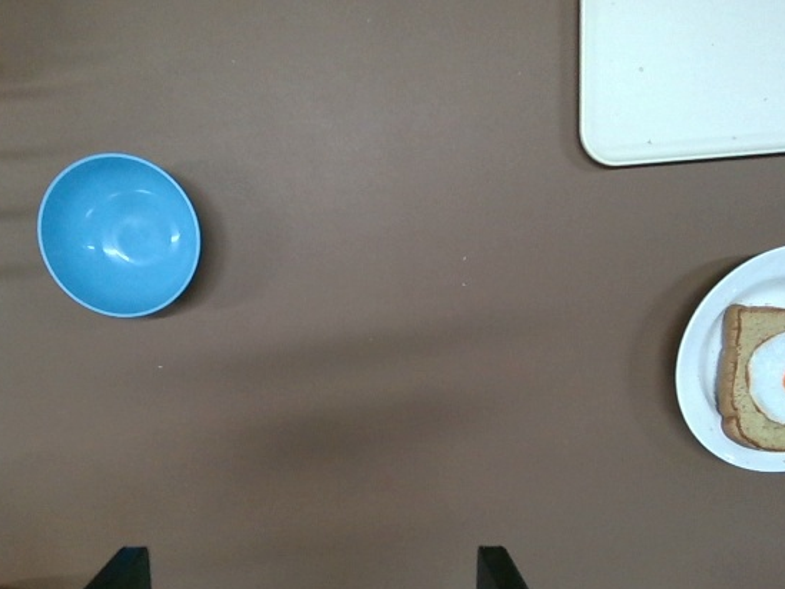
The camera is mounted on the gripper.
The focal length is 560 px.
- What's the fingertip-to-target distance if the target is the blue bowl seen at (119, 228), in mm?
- 426 millimetres.
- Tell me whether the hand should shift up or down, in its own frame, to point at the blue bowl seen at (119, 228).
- Up.
